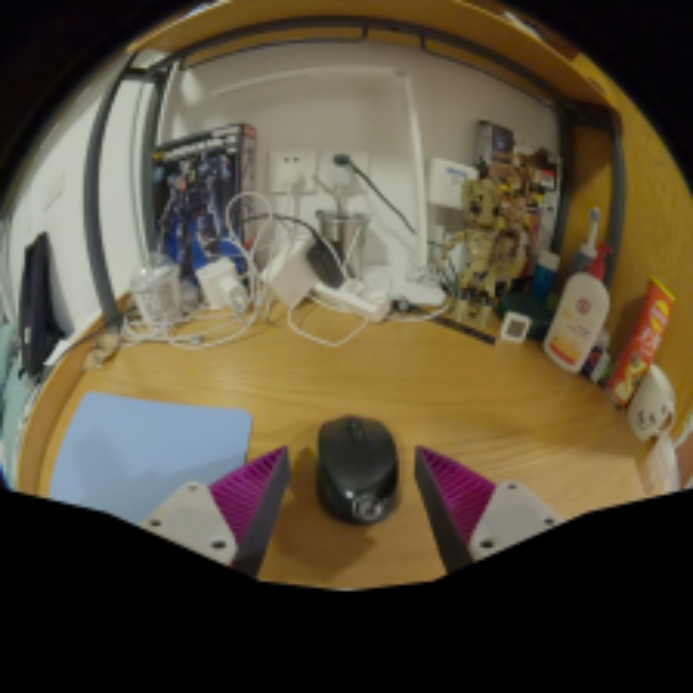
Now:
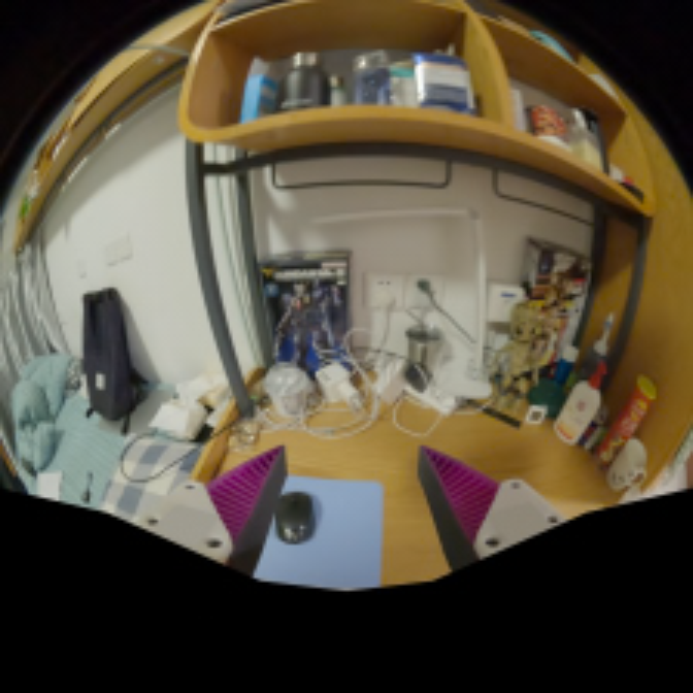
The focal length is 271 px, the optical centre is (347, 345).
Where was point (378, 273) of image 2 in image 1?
[285, 149]
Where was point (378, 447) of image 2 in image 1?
[261, 358]
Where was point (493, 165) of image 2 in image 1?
[419, 32]
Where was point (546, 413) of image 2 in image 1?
[529, 326]
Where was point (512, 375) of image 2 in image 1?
[473, 272]
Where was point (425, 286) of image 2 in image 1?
[344, 162]
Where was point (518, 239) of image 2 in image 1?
[465, 123]
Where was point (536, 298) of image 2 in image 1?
[495, 178]
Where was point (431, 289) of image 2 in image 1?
[352, 164]
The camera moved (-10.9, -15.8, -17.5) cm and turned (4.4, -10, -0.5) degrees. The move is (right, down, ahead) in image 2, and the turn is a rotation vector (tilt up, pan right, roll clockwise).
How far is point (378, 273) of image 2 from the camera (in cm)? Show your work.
In image 1: (285, 149)
Lens distortion: too large to triangulate
Depth ≈ 59.6 cm
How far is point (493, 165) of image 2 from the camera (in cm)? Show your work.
In image 1: (419, 32)
Lens distortion: too large to triangulate
Depth ≈ 32.6 cm
